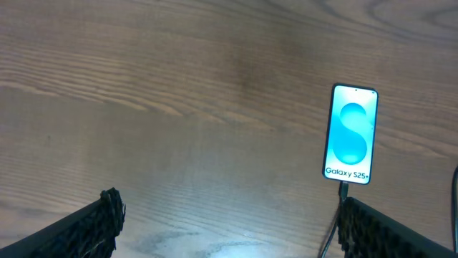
the phone offset left or right of the jaws: 7.9 inches to the right
forward gripper travel left to the phone: 10.9 inches
